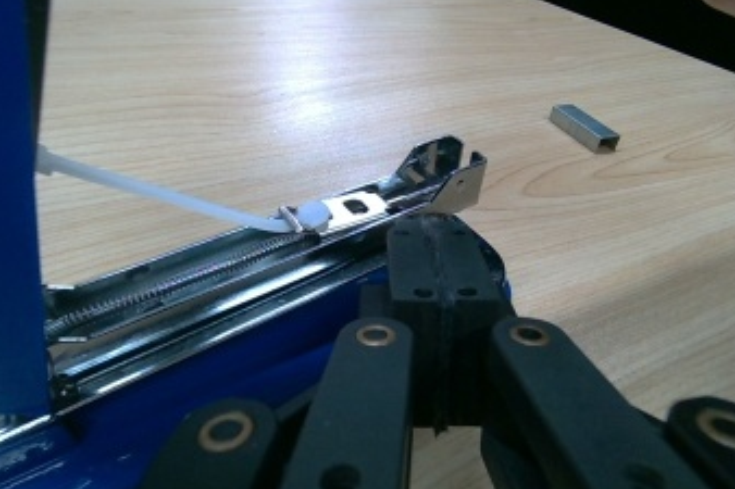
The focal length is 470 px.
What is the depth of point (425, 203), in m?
0.10
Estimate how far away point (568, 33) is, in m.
0.38
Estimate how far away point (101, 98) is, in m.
0.22
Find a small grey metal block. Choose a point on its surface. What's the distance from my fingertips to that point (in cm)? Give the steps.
Where the fingertips would meet: pixel (416, 266), depth ~ 11.4 cm
Small grey metal block: pixel (579, 124), depth ~ 22.5 cm
Forward = object depth - fingertip depth = 22.5 - 11.4 = 11.1 cm
Right of the fingertips ~ 8.7 cm
Down from the fingertips ~ -6.0 cm
Distance = sqrt(forward**2 + right**2 + down**2) = sqrt(11.1**2 + 8.7**2 + (-6.0)**2) = 15.3 cm
